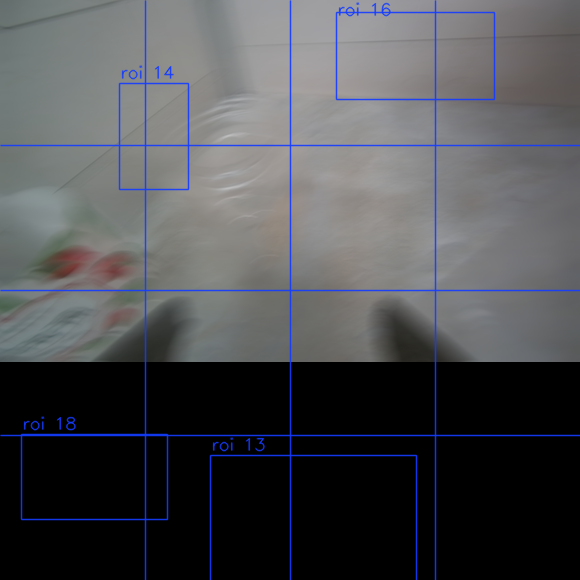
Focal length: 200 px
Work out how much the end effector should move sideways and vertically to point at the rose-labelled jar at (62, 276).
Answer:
0.097 meters left, then 0.016 meters up
